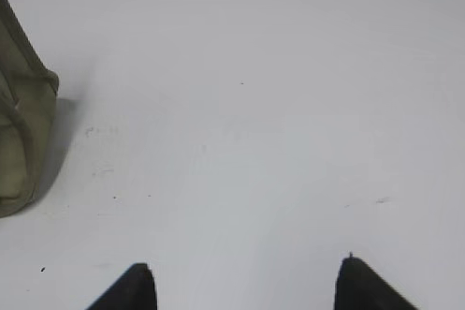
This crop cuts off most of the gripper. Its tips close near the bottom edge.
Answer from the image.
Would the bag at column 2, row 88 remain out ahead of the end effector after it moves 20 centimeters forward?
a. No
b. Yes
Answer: b
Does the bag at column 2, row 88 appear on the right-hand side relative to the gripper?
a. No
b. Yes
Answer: a
